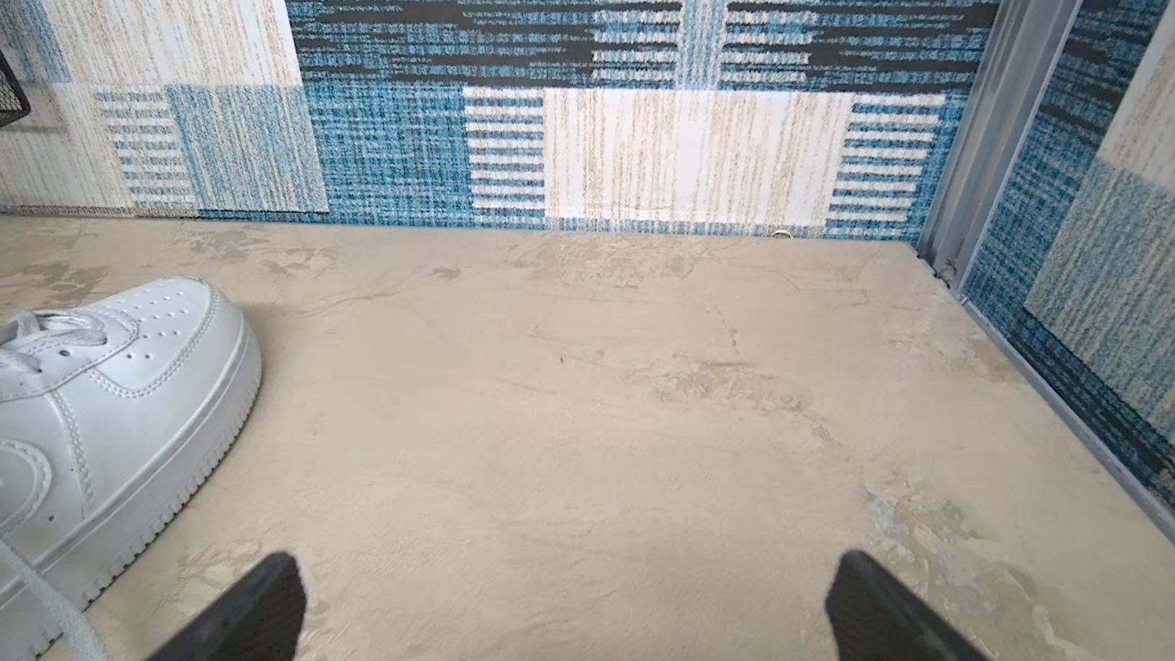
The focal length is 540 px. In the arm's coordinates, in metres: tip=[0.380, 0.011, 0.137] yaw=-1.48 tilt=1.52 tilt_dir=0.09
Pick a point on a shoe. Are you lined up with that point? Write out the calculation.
Shoe: pixel (3, 455)
Going straight down, the gripper lands: below the picture
Offset right in the picture ≈ -0.200 m
Offset up in the picture ≈ 0.086 m
Picture right, in the arm's axes = (cos(yaw), sin(yaw)) = (cos(-1.48), sin(-1.48)) = (0.091, -0.996)
Picture up, in the arm's axes = (-sin(yaw), cos(yaw)) = (0.996, 0.091)
Move = offset right × picture right + offset up × picture up = -0.200 × (0.091, -0.996) + 0.086 × (0.996, 0.091) = (0.067, 0.207) m
Target = tip + move = (0.380, 0.011) + (0.067, 0.207) = (0.447, 0.218) m
Distance to move = √(0.067² + 0.207²) = 0.218 m
Lined up (within 0.02 m)? 0.218 ≥ 0.02, so no
